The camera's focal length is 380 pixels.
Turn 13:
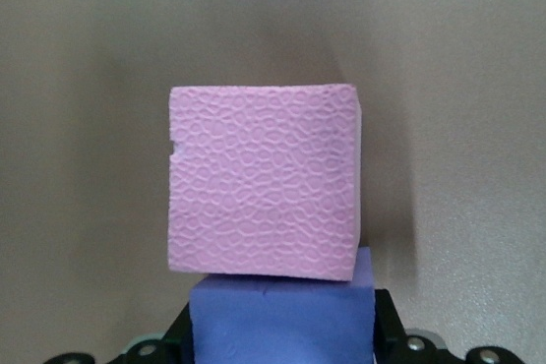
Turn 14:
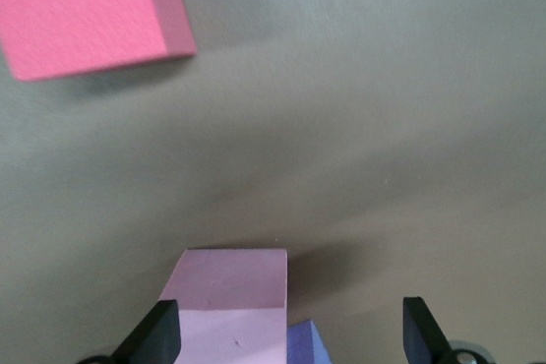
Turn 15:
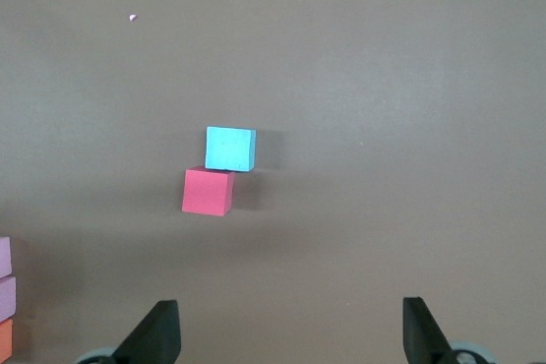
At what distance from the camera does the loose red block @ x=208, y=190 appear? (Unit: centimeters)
Approx. 53.2 cm.
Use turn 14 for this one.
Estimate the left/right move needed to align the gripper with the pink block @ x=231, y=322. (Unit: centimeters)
Left: 3.0 cm.
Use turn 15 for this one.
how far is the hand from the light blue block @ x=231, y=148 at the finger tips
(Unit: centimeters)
Approx. 38.9 cm.
